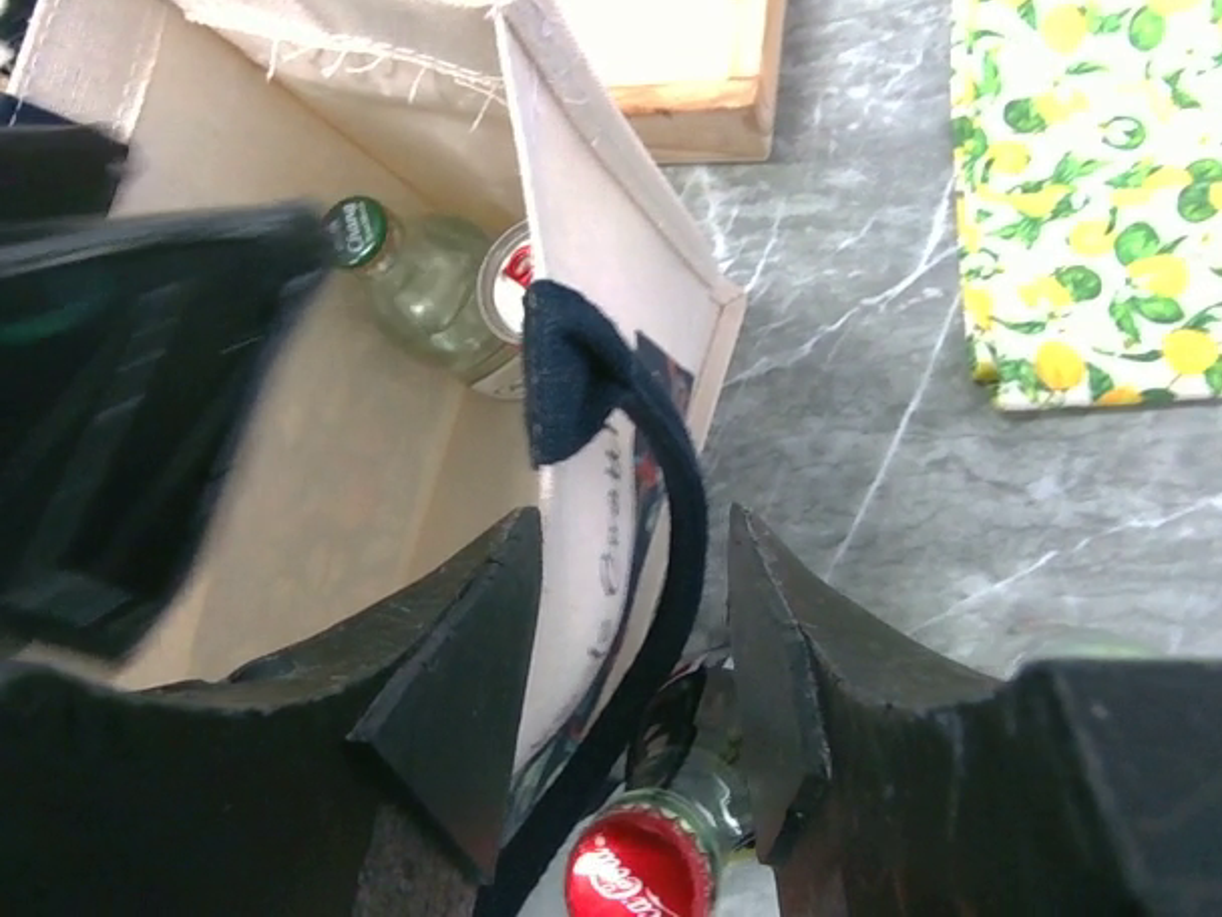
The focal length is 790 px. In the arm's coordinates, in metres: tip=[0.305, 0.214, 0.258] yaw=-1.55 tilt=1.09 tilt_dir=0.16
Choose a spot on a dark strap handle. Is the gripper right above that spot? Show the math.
Dark strap handle: pixel (583, 373)
Going straight down, the gripper lands at: (791, 563)
Offset right in the image: about -0.013 m
Offset up in the image: about 0.033 m
Image right, in the arm's axes = (cos(yaw), sin(yaw)) = (cos(-1.55), sin(-1.55)) = (0.021, -1.000)
Image up, in the arm's axes = (-sin(yaw), cos(yaw)) = (1.000, 0.021)
Move = offset right * image right + offset up * image up = -0.013 * (0.021, -1.000) + 0.033 * (1.000, 0.021) = (0.033, 0.014) m
Target = tip + move = (0.305, 0.214) + (0.033, 0.014) = (0.338, 0.228) m
Length of the move = sqrt(0.033^2 + 0.014^2) = 0.036 m
Lined up (within 0.02 m)? 0.036 >= 0.02, so no
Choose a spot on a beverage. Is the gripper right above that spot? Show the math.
Beverage: pixel (445, 288)
Going straight down, the gripper lands at: (791, 563)
Offset right in the image: about -0.111 m
Offset up in the image: about 0.100 m
Image right, in the arm's axes = (cos(yaw), sin(yaw)) = (cos(-1.55), sin(-1.55)) = (0.021, -1.000)
Image up, in the arm's axes = (-sin(yaw), cos(yaw)) = (1.000, 0.021)
Move = offset right * image right + offset up * image up = -0.111 * (0.021, -1.000) + 0.100 * (1.000, 0.021) = (0.098, 0.113) m
Target = tip + move = (0.305, 0.214) + (0.098, 0.113) = (0.403, 0.327) m
Length of the move = sqrt(0.098^2 + 0.113^2) = 0.150 m
Lined up (within 0.02 m)? 0.150 >= 0.02, so no
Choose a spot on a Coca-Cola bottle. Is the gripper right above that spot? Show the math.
Coca-Cola bottle: pixel (654, 851)
Going straight down, the gripper lands at: (791, 563)
Offset right in the image: about 0.003 m
Offset up in the image: about -0.058 m
Image right, in the arm's axes = (cos(yaw), sin(yaw)) = (cos(-1.55), sin(-1.55)) = (0.021, -1.000)
Image up, in the arm's axes = (-sin(yaw), cos(yaw)) = (1.000, 0.021)
Move = offset right * image right + offset up * image up = 0.003 * (0.021, -1.000) + (-0.058) * (1.000, 0.021) = (-0.058, -0.004) m
Target = tip + move = (0.305, 0.214) + (-0.058, -0.004) = (0.247, 0.210) m
Length of the move = sqrt((-0.058)^2 + (-0.004)^2) = 0.058 m
Lined up (within 0.02 m)? 0.058 >= 0.02, so no
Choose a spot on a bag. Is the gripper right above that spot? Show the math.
Bag: pixel (266, 77)
Going straight down, the gripper lands at: (791, 563)
Offset right in the image: about -0.140 m
Offset up in the image: about 0.152 m
Image right, in the arm's axes = (cos(yaw), sin(yaw)) = (cos(-1.55), sin(-1.55)) = (0.021, -1.000)
Image up, in the arm's axes = (-sin(yaw), cos(yaw)) = (1.000, 0.021)
Move = offset right * image right + offset up * image up = -0.140 * (0.021, -1.000) + 0.152 * (1.000, 0.021) = (0.149, 0.143) m
Target = tip + move = (0.305, 0.214) + (0.149, 0.143) = (0.454, 0.357) m
Length of the move = sqrt(0.149^2 + 0.143^2) = 0.207 m
Lined up (within 0.02 m)? 0.207 >= 0.02, so no
